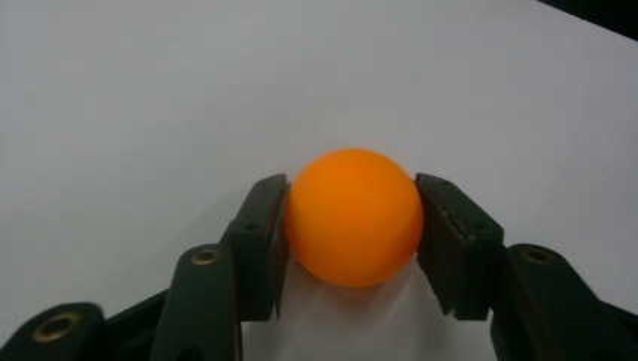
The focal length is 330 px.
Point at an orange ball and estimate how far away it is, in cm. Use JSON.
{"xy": [352, 221], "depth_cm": 7.0}
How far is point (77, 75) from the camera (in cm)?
14.4
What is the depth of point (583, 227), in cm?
12.7
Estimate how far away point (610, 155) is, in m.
0.151
